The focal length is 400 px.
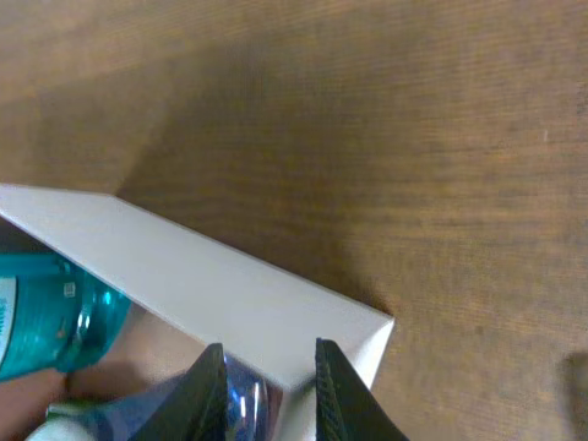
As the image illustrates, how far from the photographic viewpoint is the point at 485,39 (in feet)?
0.520

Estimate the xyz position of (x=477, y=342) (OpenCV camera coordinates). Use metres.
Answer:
(0.069, 0.046, 0.156)

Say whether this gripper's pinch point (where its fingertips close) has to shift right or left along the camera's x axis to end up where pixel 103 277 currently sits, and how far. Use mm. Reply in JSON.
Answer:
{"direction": "left", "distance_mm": 52}

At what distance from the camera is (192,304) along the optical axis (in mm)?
119

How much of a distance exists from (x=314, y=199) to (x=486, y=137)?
74mm

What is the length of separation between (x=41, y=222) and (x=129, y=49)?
152mm

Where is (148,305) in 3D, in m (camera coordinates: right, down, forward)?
(-0.041, 0.024, 0.109)

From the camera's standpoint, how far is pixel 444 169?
0.536 ft

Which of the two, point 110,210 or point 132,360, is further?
point 132,360

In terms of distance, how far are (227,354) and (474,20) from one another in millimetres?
155

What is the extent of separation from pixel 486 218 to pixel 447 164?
2.5cm

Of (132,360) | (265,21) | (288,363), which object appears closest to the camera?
(288,363)

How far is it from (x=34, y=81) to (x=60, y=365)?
234mm

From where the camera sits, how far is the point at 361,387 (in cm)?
7.2

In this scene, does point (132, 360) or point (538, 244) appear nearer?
point (538, 244)

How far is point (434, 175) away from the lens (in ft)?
0.541

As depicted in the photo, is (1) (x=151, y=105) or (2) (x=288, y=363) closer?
(2) (x=288, y=363)

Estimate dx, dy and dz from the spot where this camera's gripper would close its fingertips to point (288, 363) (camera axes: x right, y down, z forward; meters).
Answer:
(0.007, 0.002, 0.008)

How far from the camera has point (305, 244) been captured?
0.622 ft

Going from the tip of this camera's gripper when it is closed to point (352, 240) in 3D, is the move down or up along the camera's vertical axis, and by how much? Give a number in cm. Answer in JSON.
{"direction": "up", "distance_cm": 2.6}

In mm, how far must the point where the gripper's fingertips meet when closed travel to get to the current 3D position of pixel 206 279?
60

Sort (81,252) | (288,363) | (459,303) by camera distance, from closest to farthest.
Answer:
(288,363)
(81,252)
(459,303)

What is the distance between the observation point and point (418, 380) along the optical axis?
16.5 centimetres

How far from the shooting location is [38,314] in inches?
7.11

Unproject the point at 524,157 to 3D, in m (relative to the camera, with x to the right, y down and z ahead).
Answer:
(0.084, -0.023, 0.151)

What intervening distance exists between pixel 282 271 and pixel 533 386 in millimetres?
107

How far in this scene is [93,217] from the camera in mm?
187
